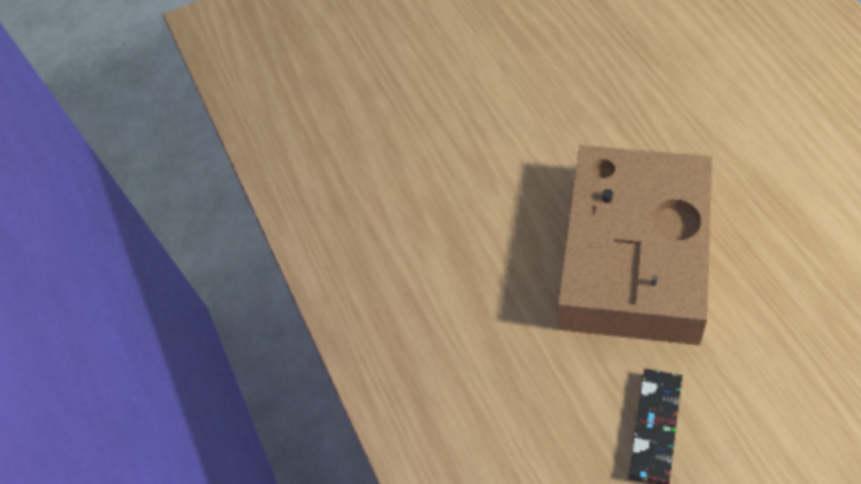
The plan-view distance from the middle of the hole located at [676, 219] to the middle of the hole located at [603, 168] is 9.6cm.
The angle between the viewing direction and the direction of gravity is 32 degrees.
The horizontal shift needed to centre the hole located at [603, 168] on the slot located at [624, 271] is 12.4cm.
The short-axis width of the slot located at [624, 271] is 2.7cm.
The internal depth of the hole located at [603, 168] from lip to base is 1.5cm.
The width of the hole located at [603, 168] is 2.5cm.
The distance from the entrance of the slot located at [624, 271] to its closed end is 0.6cm.
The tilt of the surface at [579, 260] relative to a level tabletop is 0 degrees.
